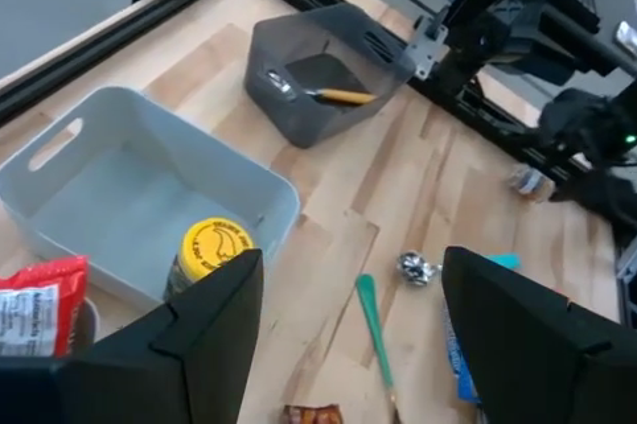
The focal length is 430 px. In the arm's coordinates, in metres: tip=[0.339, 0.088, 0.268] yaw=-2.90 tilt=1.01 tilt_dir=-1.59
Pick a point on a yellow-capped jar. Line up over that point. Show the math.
Yellow-capped jar: at (212, 251)
Where the gripper would land: (189, 412)
Gap right in the picture ≈ -0.015 m (measured in the arm's xy plane; from this camera angle, the point appears right of the landing spot)
Gap up in the picture ≈ 0.082 m
Picture right, in the arm's axes = (cos(yaw), sin(yaw)) = (cos(-2.90), sin(-2.90)) = (-0.971, -0.239)
Picture up, in the arm's axes = (-sin(yaw), cos(yaw)) = (0.239, -0.971)
Move = gap right · picture right + gap up · picture up = -0.015 · (-0.971, -0.239) + 0.082 · (0.239, -0.971) = (0.034, -0.076) m
Goal = tip + move = (0.339, 0.088) + (0.034, -0.076) = (0.373, 0.012) m
Length of the move = √(0.034² + (-0.076)²) = 0.083 m
Already lined up (within 0.02 m)? 0.083 ≥ 0.02, so no
